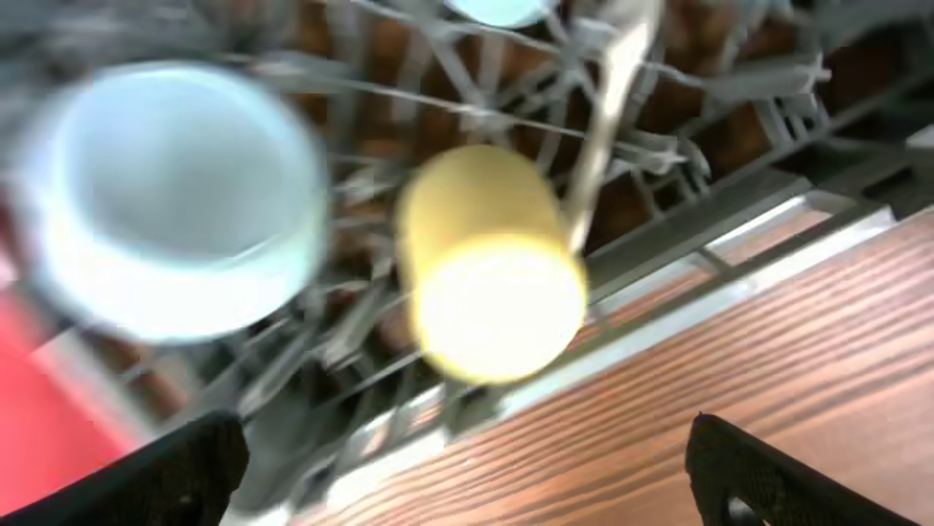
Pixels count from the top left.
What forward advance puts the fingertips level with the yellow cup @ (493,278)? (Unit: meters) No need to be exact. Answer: Estimated 0.07 meters.
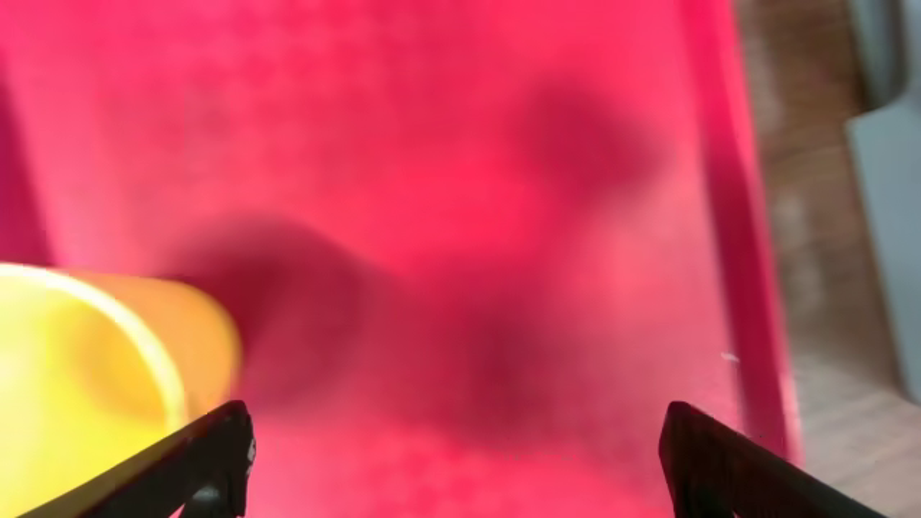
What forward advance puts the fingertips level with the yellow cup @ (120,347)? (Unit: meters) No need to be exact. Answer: Estimated 0.06 meters.
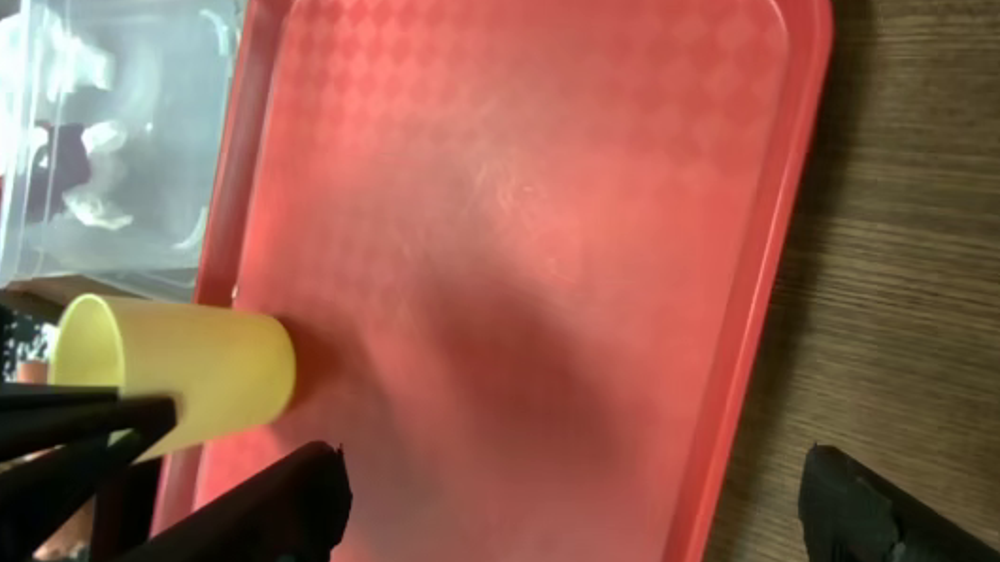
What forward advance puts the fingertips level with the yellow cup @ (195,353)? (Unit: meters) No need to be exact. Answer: Estimated 0.15 meters.
